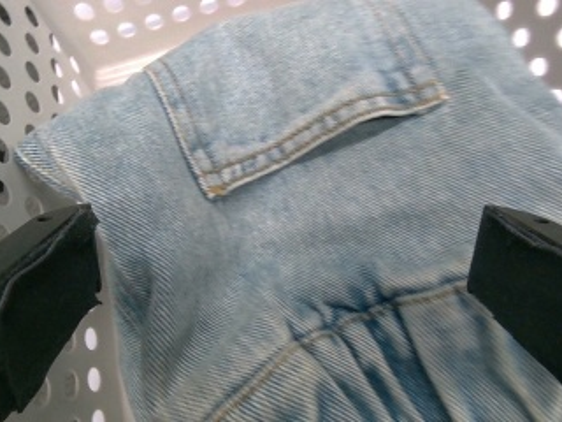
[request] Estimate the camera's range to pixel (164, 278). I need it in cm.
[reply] 11.3 cm.
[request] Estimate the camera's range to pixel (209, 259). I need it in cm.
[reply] 12.3 cm.
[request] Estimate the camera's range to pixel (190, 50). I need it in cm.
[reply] 14.4 cm.
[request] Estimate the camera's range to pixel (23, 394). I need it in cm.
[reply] 6.1 cm.
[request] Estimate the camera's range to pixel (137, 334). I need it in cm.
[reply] 11.3 cm.
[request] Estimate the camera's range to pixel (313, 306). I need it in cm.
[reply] 11.7 cm.
